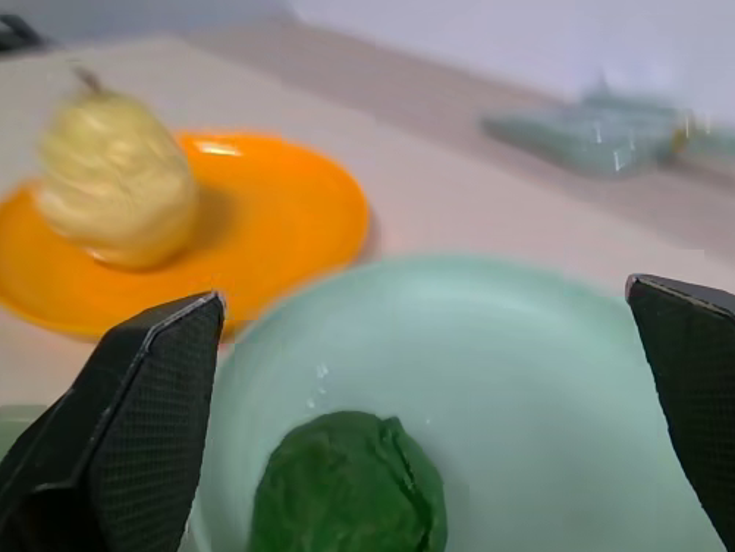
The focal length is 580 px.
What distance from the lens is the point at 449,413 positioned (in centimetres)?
22.2

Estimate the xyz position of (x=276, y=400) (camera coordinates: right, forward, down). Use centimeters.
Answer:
(-3.4, 21.9, 4.6)

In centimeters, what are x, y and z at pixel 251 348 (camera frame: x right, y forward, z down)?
(-4.4, 22.4, 2.8)

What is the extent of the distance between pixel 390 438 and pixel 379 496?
0.71 inches

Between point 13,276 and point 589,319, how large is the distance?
0.856ft

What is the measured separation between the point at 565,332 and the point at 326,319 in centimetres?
10.3

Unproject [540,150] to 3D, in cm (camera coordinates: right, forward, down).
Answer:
(13.2, 44.0, -9.5)

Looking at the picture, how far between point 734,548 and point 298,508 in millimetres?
96

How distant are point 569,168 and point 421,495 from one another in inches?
13.26

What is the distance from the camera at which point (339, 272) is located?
10.17 inches

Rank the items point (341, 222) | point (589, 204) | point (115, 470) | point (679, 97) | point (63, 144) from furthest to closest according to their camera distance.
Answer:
point (679, 97)
point (589, 204)
point (341, 222)
point (63, 144)
point (115, 470)

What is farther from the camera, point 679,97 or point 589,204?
point 679,97

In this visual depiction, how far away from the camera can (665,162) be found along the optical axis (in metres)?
0.44

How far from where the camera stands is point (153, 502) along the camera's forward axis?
7.0 cm

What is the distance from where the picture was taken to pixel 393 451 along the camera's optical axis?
0.15 meters

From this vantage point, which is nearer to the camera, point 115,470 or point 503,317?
point 115,470

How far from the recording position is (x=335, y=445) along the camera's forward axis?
151mm

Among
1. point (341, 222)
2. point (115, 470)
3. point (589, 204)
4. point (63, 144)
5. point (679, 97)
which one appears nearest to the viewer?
point (115, 470)

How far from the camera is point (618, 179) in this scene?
1.347 ft

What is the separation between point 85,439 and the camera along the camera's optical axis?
0.06 m

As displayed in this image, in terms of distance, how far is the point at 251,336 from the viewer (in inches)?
8.87

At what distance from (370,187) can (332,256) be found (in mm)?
103

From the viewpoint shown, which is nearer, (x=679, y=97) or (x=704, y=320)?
(x=704, y=320)
